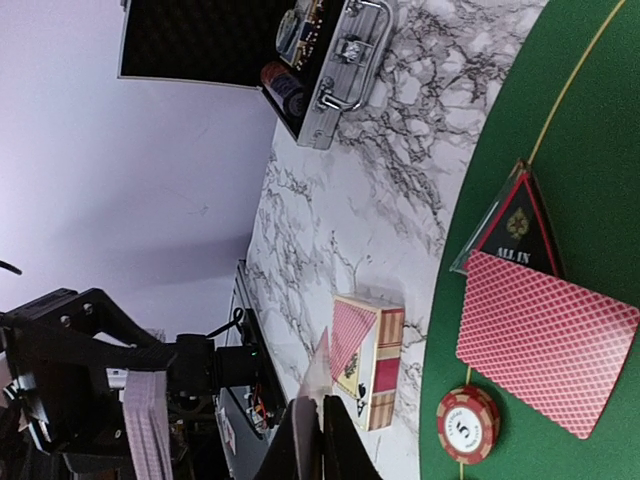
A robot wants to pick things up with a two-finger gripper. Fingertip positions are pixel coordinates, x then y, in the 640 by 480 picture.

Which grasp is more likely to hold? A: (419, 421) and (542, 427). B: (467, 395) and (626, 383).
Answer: A

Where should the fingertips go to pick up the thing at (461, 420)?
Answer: [[451, 371], [491, 476]]

